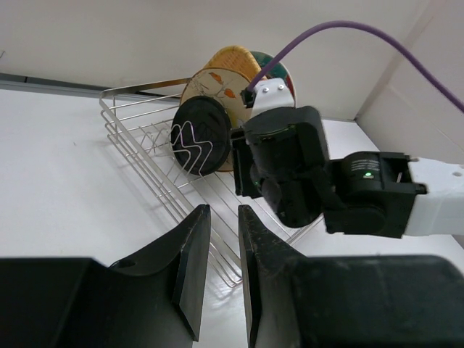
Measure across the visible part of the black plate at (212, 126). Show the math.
Actual size: about 14.7 cm
Opposite edges: (199, 174), (202, 96)
Apparent size = sqrt((202 - 199)^2 + (174 - 96)^2) = 78 px
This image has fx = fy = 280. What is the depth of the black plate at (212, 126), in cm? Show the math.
Distance from the camera = focal length * actual size / apparent size = 280 * 14.7 / 78 = 52.8 cm
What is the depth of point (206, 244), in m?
0.136
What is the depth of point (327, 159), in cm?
26.3
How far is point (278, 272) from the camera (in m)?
0.042
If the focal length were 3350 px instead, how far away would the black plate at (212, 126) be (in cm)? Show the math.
Distance from the camera = focal length * actual size / apparent size = 3350 * 14.7 / 78 = 631.3 cm
